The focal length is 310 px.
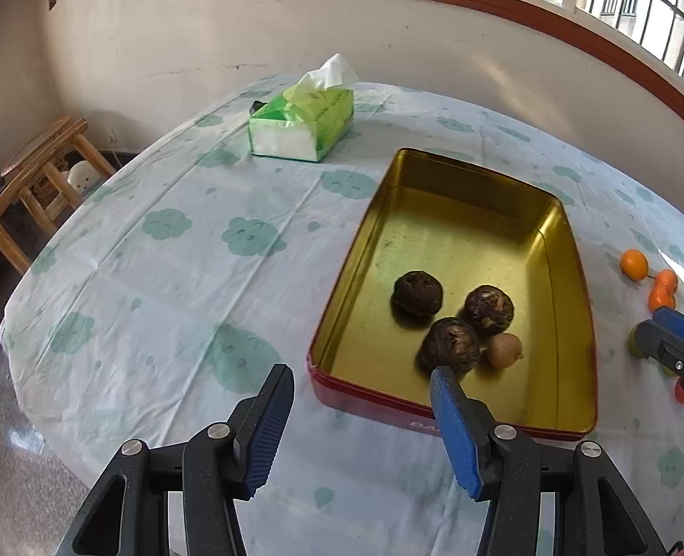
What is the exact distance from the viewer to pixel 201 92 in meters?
0.943

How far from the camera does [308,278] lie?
0.786 ft

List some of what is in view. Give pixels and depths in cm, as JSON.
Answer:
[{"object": "pale cloth", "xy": [159, 272], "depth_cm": 24.1}, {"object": "rectangular tin", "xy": [567, 252], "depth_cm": 21.6}, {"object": "green pack", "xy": [304, 124], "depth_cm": 31.0}]

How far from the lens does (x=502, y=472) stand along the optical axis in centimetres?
5.5

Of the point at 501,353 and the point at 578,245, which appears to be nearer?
the point at 501,353

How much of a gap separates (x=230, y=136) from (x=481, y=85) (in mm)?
632

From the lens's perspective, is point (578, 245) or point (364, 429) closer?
point (364, 429)

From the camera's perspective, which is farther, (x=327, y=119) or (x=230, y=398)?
(x=327, y=119)

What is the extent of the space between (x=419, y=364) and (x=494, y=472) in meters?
0.139

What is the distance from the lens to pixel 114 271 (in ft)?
0.792

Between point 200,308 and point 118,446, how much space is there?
0.126 metres

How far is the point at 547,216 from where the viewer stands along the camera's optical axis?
263mm

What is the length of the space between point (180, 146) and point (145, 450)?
444 mm

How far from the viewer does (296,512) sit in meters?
0.138

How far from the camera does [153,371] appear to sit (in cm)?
18.6

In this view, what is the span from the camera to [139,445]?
0.207 feet

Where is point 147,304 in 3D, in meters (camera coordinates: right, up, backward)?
(-0.164, -0.021, -0.221)

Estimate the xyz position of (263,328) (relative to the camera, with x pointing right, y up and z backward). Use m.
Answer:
(-0.056, -0.036, -0.211)
